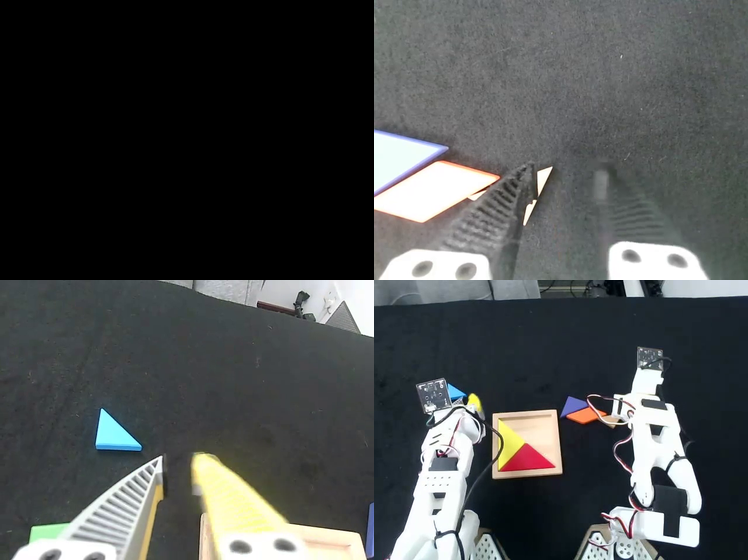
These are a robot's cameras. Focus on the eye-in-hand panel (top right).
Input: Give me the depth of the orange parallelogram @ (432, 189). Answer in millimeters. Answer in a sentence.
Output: From the lens, the orange parallelogram @ (432, 189) is about 146 mm away.
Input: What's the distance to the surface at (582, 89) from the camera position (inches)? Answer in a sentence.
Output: The surface at (582, 89) appears at a camera distance of 5.9 in.
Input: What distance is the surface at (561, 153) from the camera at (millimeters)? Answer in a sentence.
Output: The surface at (561, 153) sits 152 mm from the camera.
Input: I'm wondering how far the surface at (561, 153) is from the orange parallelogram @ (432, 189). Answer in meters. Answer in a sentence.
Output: The distance from the orange parallelogram @ (432, 189) to the surface at (561, 153) is 0.073 m.
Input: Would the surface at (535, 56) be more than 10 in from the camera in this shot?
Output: no
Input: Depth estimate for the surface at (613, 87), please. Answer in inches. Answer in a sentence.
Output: Looking through the camera, the surface at (613, 87) is about 5.9 in away.
